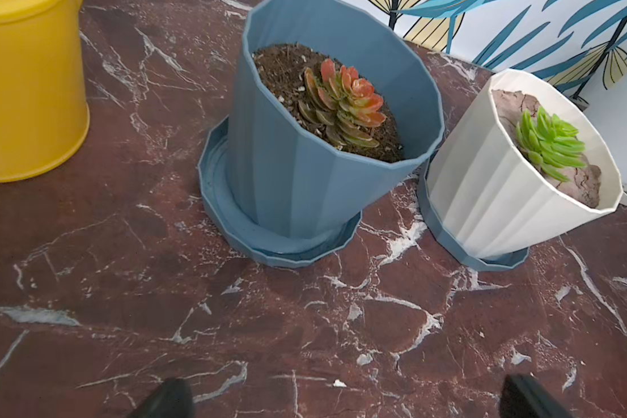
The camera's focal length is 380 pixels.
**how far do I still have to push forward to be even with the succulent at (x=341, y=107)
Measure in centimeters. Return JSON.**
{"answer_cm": 17.5}

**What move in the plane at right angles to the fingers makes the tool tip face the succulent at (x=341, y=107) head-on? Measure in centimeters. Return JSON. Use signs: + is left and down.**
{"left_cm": 0.3, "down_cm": -1.4}

